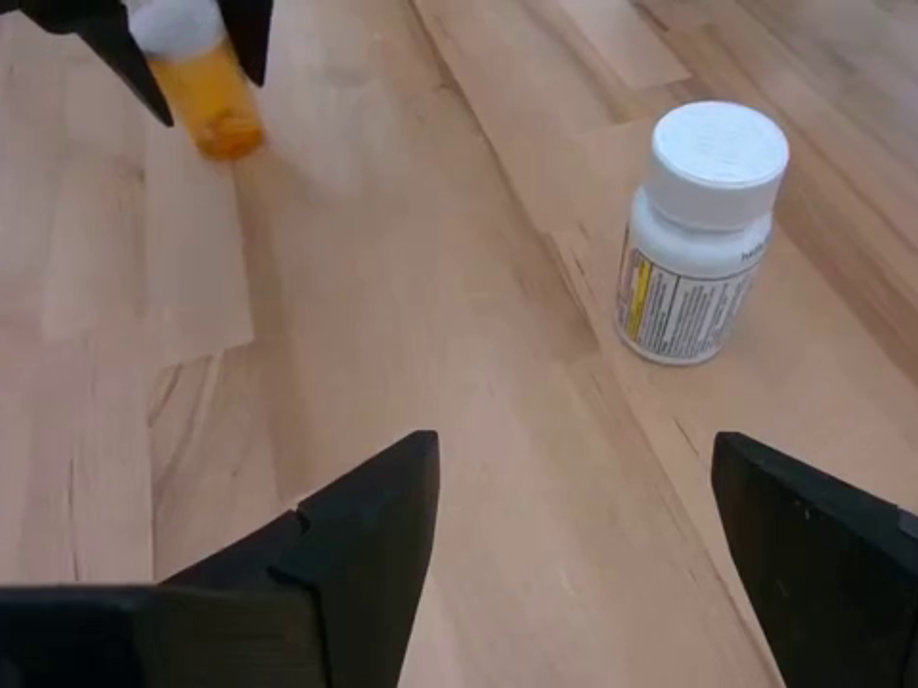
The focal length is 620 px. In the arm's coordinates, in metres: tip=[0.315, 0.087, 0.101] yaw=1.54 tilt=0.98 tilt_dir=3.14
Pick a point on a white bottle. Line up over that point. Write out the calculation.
White bottle: pixel (699, 234)
Going straight down, the gripper lands at: (577, 613)
Offset right in the image ≈ 0.044 m
Offset up in the image ≈ 0.100 m
Image right, in the arm's axes = (cos(yaw), sin(yaw)) = (cos(1.54), sin(1.54)) = (0.031, 1.000)
Image up, in the arm's axes = (-sin(yaw), cos(yaw)) = (-1.000, 0.031)
Move = offset right × image right + offset up × image up = 0.044 × (0.031, 1.000) + 0.100 × (-1.000, 0.031) = (-0.099, 0.047) m
New position = tip + move = (0.315, 0.087) + (-0.099, 0.047) = (0.216, 0.134) m
Length of the move = √((-0.099)² + 0.047²) = 0.110 m
Lined up before moving (within 0.02 m)? 0.110 ≥ 0.02, so no
